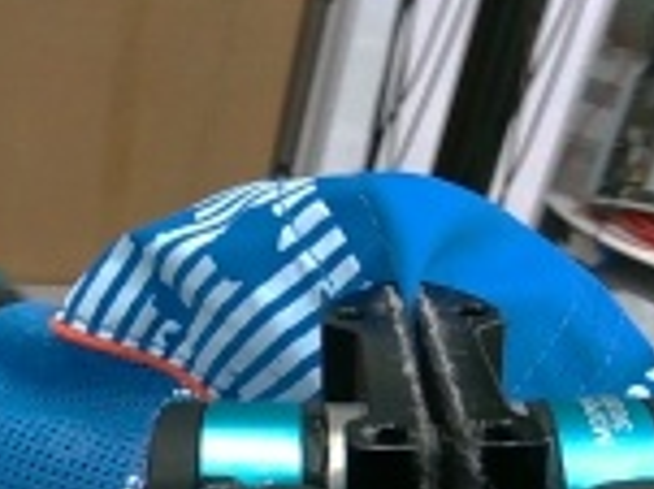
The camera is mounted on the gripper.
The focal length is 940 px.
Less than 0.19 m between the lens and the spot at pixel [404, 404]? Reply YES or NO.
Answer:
YES
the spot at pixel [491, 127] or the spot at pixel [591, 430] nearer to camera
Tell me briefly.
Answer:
The spot at pixel [591, 430], by the look of it.
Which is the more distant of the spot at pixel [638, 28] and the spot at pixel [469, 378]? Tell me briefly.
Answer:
That's the spot at pixel [638, 28].
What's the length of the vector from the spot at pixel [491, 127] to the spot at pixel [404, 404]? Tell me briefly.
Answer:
I get 1.42 m.
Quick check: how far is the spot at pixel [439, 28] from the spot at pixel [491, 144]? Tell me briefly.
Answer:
About 0.20 m, straight-line.
